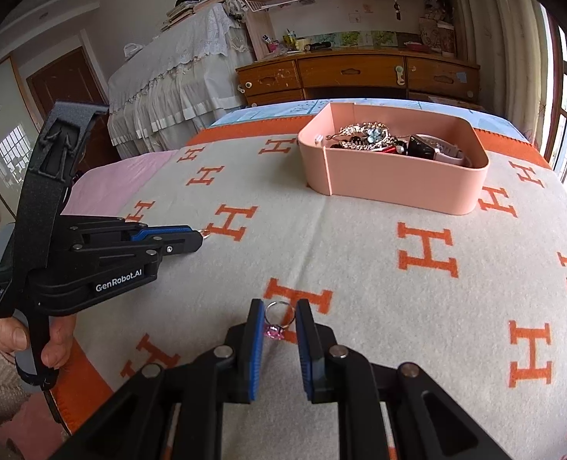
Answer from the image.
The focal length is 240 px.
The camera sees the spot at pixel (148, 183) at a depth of 35.6cm.
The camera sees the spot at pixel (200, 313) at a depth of 15.6cm.
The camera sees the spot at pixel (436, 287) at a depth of 12.6cm.
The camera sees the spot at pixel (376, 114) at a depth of 24.7cm.
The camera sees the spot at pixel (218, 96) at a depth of 113.4cm.
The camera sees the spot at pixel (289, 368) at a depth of 11.6cm.
